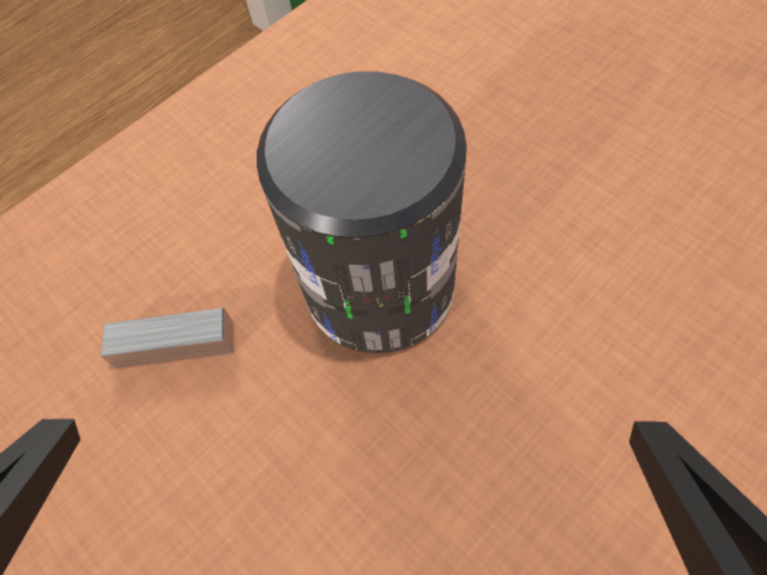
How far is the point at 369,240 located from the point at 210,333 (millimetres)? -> 118 mm.
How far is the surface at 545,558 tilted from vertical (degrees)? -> 90°.
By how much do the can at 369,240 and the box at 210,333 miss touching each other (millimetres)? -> 38 mm.
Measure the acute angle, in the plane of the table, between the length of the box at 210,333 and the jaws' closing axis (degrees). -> 7°.
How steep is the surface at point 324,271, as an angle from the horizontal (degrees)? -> 90°.
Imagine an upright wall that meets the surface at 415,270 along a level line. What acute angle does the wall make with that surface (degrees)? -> 0°.
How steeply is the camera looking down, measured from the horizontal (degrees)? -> 62°.
